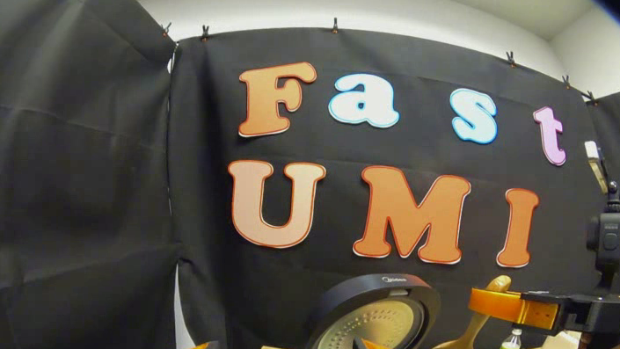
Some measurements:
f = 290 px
Query: What distance separates pixel (98,302) from the camera?
Result: From the viewpoint of this photo, pixel (98,302) is 49.1 centimeters away.
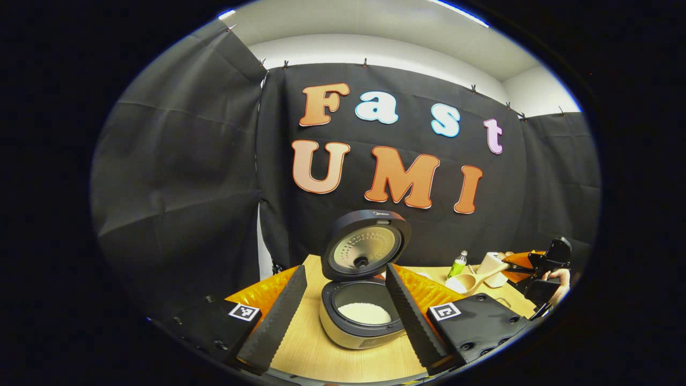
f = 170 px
Query: What distance separates pixel (203,234) from the camera?
Result: From the viewpoint of this photo, pixel (203,234) is 52.6 centimeters away.
